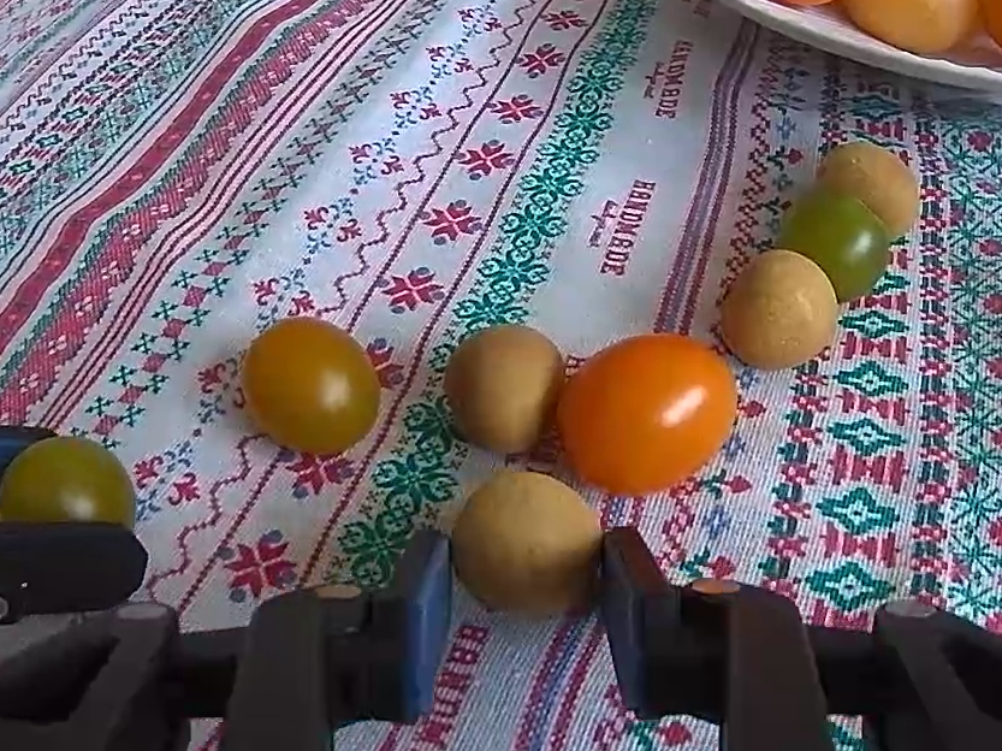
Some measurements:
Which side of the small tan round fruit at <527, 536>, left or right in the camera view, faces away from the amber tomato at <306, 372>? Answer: Right.
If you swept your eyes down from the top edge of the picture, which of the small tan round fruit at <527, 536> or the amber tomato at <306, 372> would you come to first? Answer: The amber tomato.
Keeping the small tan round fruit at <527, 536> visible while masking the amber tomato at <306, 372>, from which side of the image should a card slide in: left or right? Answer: Left.
